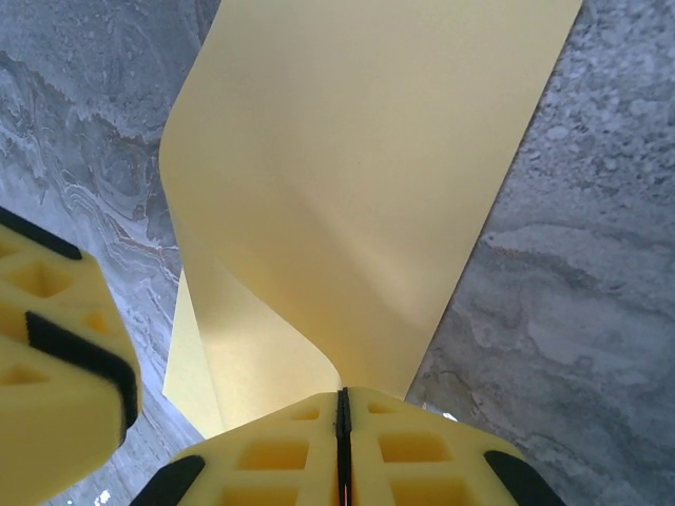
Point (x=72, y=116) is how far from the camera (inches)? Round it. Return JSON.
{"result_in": 8}
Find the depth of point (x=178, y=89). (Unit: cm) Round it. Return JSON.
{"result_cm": 14}
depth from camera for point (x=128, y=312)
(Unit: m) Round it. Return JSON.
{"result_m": 0.18}
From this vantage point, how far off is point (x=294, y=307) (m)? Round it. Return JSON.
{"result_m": 0.12}
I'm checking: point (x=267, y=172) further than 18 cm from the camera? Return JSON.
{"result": false}
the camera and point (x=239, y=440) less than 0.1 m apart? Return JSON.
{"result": true}
